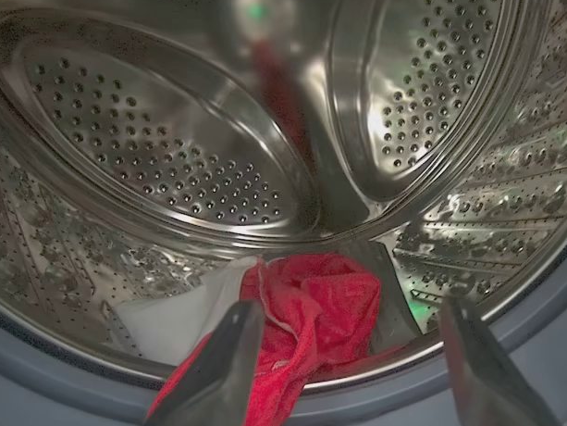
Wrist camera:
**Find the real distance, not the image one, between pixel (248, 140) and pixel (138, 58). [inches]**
Just about 4.7 inches.

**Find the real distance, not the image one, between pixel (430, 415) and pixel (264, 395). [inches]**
Just about 3.4 inches.

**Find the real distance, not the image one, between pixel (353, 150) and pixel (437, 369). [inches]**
Just about 10.9 inches.

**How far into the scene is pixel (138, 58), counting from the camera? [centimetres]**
Roughly 41.9 centimetres.

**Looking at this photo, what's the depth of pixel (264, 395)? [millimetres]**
Depth: 213 millimetres.

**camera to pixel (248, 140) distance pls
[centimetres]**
Around 47.0 centimetres.

